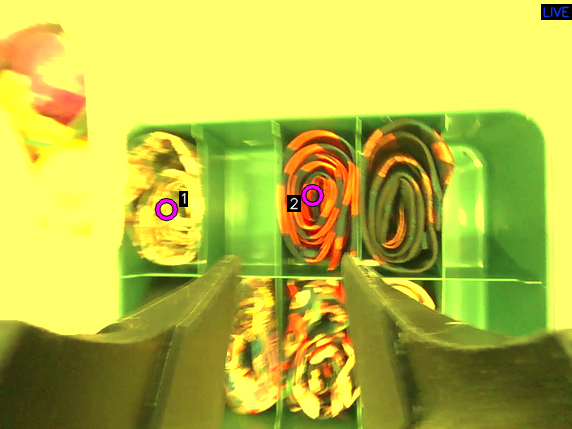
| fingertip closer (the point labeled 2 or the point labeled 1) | point labeled 2 |
